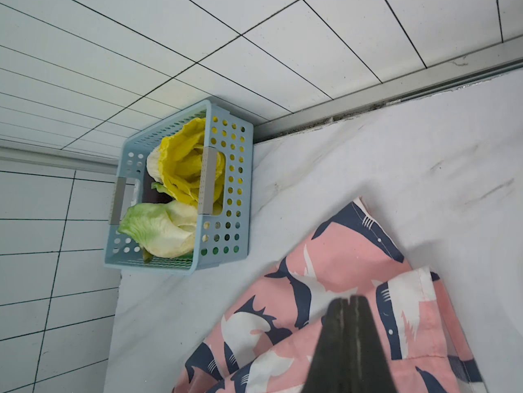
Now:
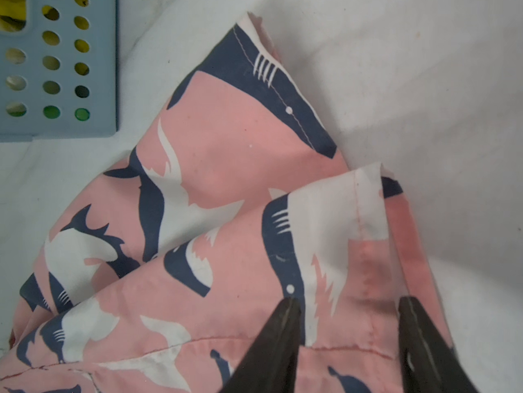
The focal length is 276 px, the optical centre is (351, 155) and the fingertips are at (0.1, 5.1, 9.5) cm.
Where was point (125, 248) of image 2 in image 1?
[276, 322]
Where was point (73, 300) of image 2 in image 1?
[238, 360]
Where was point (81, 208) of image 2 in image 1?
[249, 297]
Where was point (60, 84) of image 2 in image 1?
[230, 235]
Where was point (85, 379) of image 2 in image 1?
out of view
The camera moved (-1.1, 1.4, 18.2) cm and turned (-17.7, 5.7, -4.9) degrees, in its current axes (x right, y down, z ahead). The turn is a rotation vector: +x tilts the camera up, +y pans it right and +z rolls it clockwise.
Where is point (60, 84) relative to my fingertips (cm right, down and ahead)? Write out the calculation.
Match in image 1: (230, 235)
Lens distortion: small
With the camera's turn undone = (230, 235) rotated by (17.7, -5.7, 4.9) degrees = (198, 138)
Shift in x = 198 - 60 = 138 px
Pixels from centre = 198 - 351 = -153 px
Depth = (focal length * move right - pixels from centre * move ahead) / shift = (276 * (-1.1) - (-153) * 18.2) / 138 = (-303.6 - (-2784.6)) / 138 = 2481 / 138 = 18.0 cm
Right of the camera ~ -19.1 cm
Down from the camera ~ -4.3 cm
Offset = (right, down, depth) - fingertips = (-19.1, -4.3, 18.0) - (0.1, 5.1, 9.5) = (-19.2, -9.4, 8.5) cm
Would the fingertips close on that exact spot? no
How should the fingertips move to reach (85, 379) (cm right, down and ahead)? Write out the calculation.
Match in image 1: out of view, so can't triangulate
Estimated depth ~ 20.0 cm
Right of the camera ~ -19.4 cm
Down from the camera ~ 15.2 cm
Offset = (right, down, depth) - fingertips = (-19.4, 15.2, 20.0) - (0.1, 5.1, 9.5) = (-19.5, 10.1, 10.5) cm
Would the fingertips close on that exact spot? no
